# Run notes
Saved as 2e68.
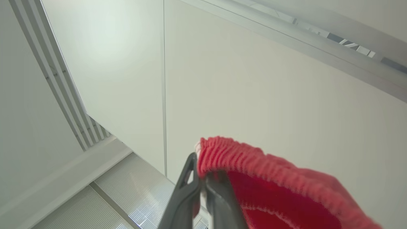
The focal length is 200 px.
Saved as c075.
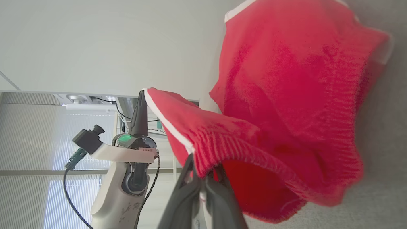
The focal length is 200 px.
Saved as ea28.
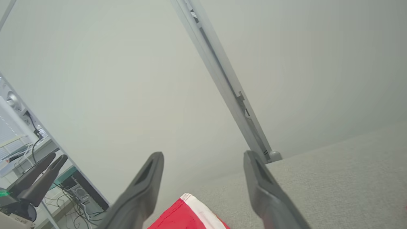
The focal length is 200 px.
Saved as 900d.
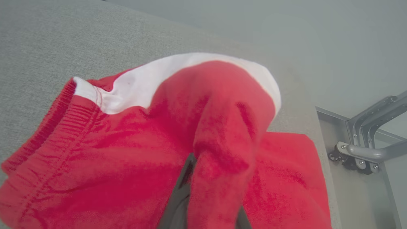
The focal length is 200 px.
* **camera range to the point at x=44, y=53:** 0.196 metres.
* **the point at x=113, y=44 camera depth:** 0.234 metres.
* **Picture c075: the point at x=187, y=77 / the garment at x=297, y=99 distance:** 0.910 metres.
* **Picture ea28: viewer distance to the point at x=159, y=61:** 0.718 metres.
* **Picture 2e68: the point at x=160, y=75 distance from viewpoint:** 0.664 metres.
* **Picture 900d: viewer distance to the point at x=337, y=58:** 0.592 metres.
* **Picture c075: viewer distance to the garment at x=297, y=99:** 0.179 metres.
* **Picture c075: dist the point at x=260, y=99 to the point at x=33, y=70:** 1.086 metres.
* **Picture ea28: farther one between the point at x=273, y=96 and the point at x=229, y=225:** The point at x=273, y=96.
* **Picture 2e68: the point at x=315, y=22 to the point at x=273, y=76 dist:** 0.126 metres.
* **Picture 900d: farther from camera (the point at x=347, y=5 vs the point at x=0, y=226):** The point at x=347, y=5.
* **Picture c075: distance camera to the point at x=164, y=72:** 1.000 metres.
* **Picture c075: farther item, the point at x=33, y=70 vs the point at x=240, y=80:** The point at x=33, y=70.
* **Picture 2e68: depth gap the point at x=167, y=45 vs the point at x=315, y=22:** 0.228 metres.
